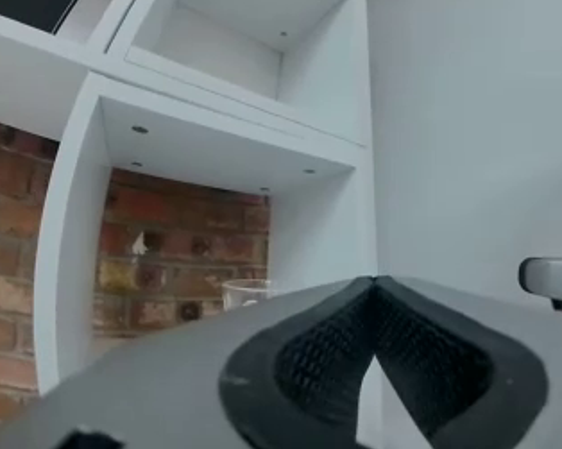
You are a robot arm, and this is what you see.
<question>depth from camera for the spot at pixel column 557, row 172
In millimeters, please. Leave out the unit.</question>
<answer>327</answer>
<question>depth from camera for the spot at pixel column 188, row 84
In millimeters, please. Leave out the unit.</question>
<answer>213</answer>
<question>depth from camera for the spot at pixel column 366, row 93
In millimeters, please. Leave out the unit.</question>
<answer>331</answer>
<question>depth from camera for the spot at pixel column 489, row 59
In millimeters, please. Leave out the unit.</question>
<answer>419</answer>
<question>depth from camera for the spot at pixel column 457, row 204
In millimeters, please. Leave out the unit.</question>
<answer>514</answer>
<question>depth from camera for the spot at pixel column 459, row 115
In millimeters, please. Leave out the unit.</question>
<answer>501</answer>
